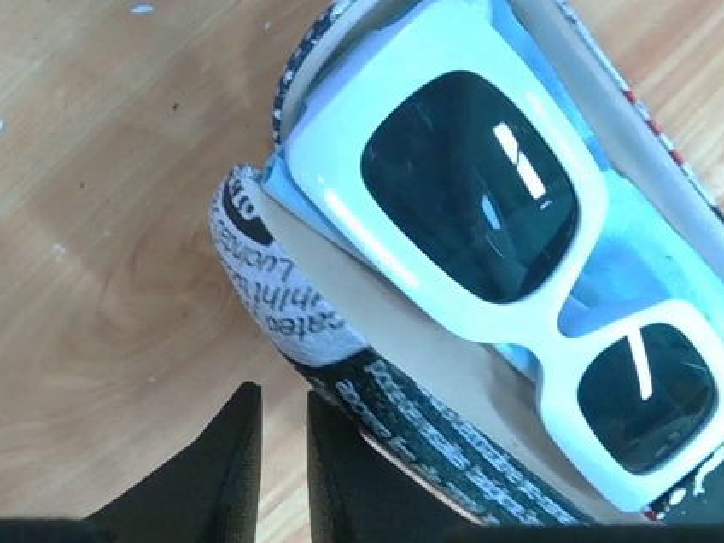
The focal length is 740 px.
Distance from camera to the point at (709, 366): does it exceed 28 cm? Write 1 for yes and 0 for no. 0
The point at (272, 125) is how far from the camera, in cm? The point at (272, 125) has a depth from the camera of 14 cm.
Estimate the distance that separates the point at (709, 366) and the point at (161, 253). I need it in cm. The distance from the point at (709, 366) to the point at (161, 253) is 13 cm.
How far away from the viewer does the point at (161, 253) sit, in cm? Along the camera's viewing axis, the point at (161, 253) is 15 cm out.
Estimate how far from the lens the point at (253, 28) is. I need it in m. The estimated depth of the point at (253, 28) from the camera is 0.15 m.
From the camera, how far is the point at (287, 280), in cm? The distance from the camera to the point at (287, 280) is 11 cm.
